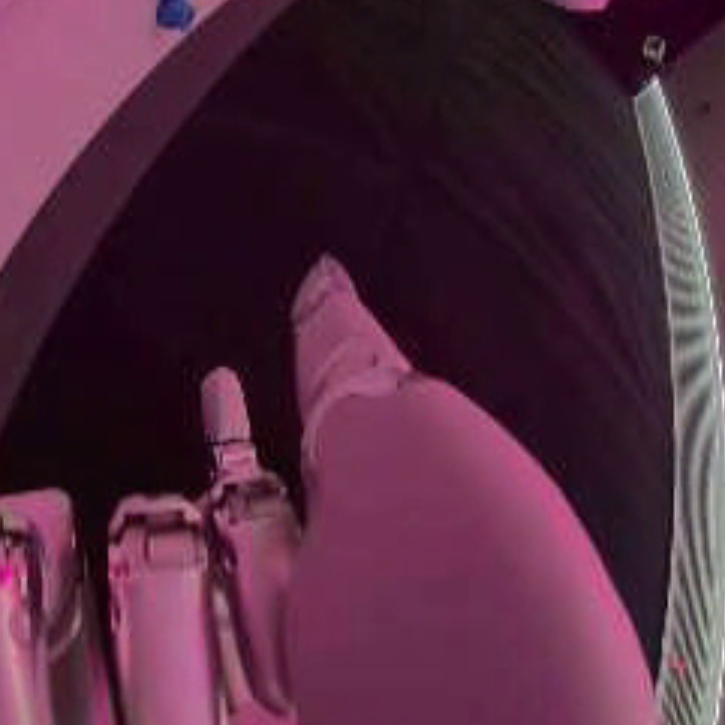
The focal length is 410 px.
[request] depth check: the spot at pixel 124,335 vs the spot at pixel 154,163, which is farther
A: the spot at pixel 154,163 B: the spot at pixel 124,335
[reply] A
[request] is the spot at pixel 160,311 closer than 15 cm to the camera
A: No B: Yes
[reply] A
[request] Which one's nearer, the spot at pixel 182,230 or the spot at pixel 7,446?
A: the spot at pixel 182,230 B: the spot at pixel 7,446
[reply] B
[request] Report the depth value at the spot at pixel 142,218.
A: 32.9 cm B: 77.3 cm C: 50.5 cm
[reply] A
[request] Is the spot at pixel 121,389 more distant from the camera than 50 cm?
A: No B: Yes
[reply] A
